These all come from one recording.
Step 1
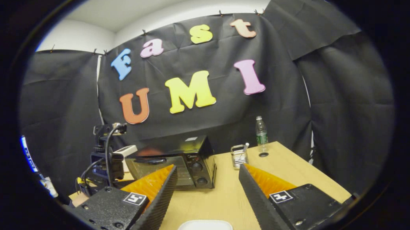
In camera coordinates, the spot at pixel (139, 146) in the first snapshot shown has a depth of 37.7 inches.
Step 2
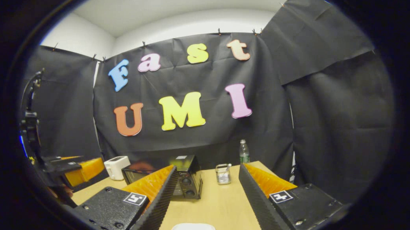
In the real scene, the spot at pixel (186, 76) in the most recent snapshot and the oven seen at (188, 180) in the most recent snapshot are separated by 36.2 inches, point to point.
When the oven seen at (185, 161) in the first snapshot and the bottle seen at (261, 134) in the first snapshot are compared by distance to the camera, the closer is the oven.
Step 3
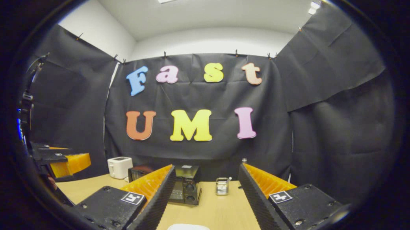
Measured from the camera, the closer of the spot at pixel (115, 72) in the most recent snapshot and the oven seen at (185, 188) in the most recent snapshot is the oven seen at (185, 188) in the most recent snapshot.
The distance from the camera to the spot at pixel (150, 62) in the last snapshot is 51.8 inches.
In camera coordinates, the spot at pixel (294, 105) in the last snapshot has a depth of 35.0 inches.
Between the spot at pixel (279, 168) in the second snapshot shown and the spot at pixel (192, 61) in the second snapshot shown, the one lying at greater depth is the spot at pixel (192, 61) in the second snapshot shown.
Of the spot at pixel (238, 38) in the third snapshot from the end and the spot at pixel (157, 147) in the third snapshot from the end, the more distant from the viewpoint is the spot at pixel (238, 38) in the third snapshot from the end.
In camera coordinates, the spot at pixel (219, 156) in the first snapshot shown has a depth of 28.1 inches.
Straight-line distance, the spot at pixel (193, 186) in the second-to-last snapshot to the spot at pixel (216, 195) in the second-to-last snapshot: 5.1 inches.
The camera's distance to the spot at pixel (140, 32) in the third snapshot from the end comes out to 39.6 inches.
